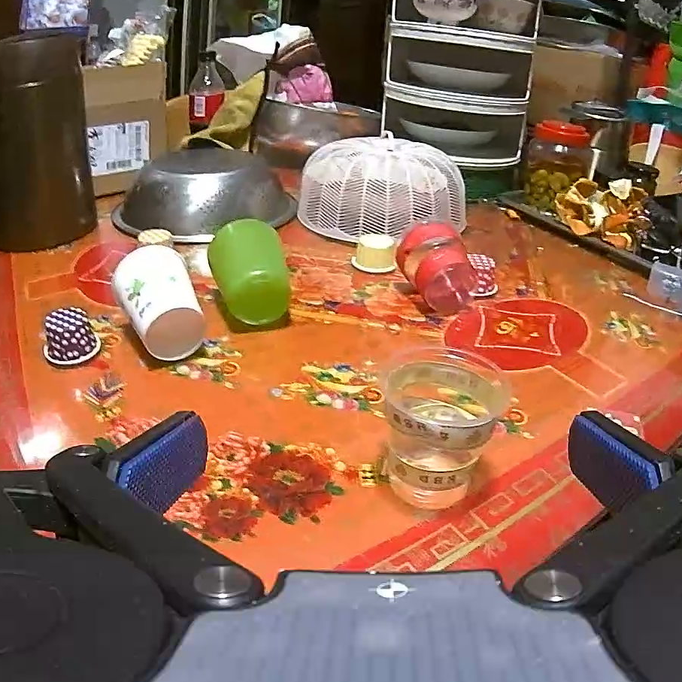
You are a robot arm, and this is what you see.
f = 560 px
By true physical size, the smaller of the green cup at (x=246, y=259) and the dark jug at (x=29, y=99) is the green cup.
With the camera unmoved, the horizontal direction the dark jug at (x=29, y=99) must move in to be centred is right.
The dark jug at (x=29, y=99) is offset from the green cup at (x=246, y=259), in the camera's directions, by 0.295 metres left, 0.195 metres up and 0.054 metres forward.
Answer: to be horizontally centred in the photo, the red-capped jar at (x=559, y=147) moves left.
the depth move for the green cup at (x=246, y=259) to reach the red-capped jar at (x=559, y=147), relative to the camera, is farther
